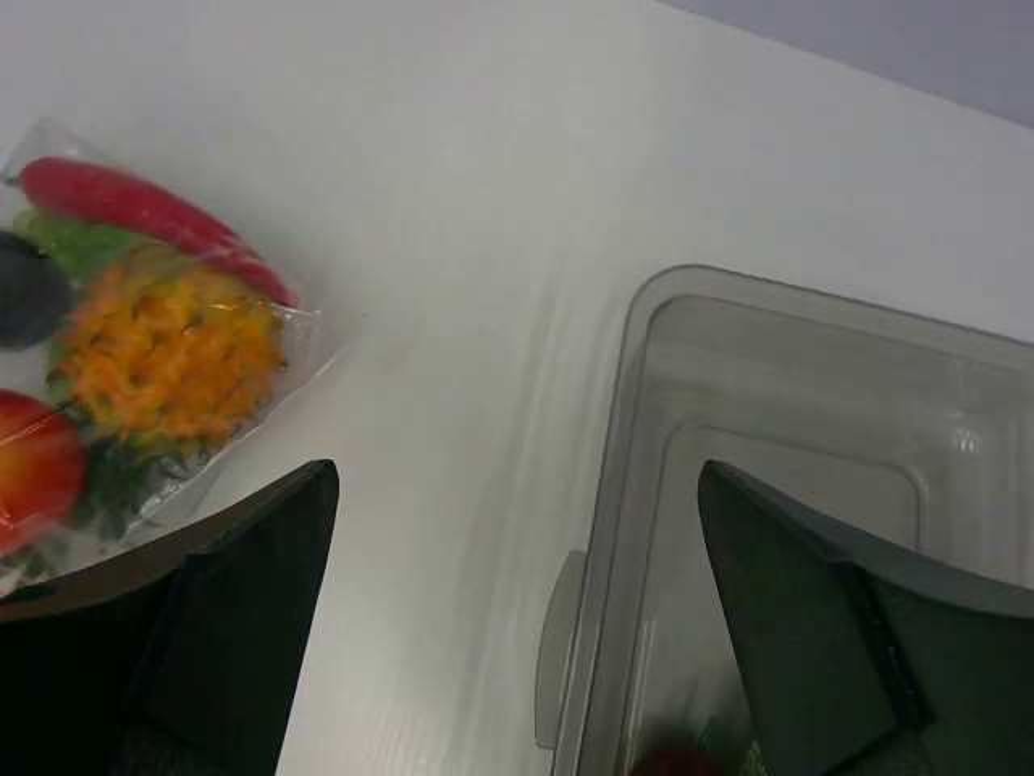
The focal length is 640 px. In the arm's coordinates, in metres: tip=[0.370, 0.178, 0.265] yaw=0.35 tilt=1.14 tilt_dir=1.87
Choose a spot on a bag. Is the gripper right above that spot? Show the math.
Bag: pixel (144, 348)
Where the gripper would land: (479, 534)
Gap right in the picture ~ -0.161 m
Gap up in the picture ~ 0.078 m
Picture right, in the arm's axes = (cos(yaw), sin(yaw)) = (cos(0.35), sin(0.35)) = (0.939, 0.343)
Picture up, in the arm's axes = (-sin(yaw), cos(yaw)) = (-0.343, 0.939)
Move = gap right * picture right + gap up * picture up = -0.161 * (0.939, 0.343) + 0.078 * (-0.343, 0.939) = (-0.178, 0.018) m
Goal = tip + move = (0.370, 0.178) + (-0.178, 0.018) = (0.192, 0.196) m
Length of the move = sqrt((-0.178)**2 + 0.018**2) = 0.179 m
Lined up (within 0.02 m)? 0.179 >= 0.02, so no
